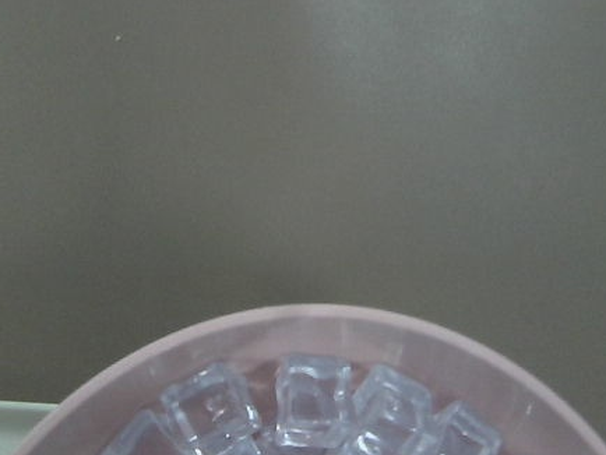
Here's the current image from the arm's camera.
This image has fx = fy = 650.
In this image, the depth of the surface at (324, 99) is roughly 0.303 m.
Depth-wise, the surface at (286, 193) exceeds the surface at (397, 338) by 0.105 m.
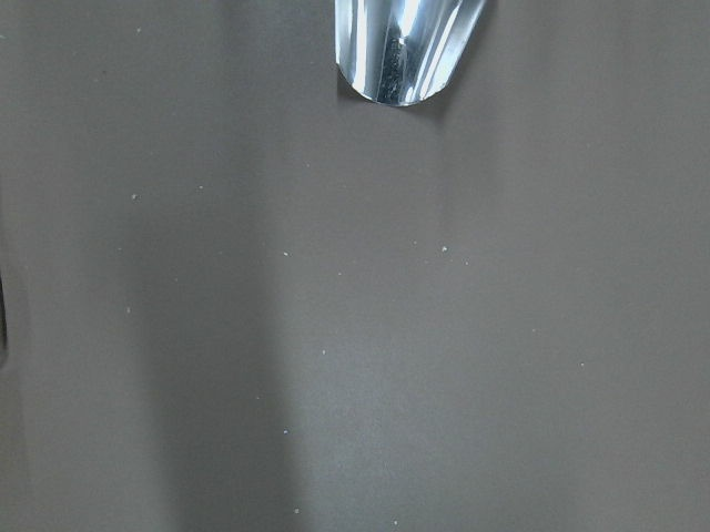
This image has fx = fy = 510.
In this image, the depth of the surface at (37, 116) is roughly 0.324 m.
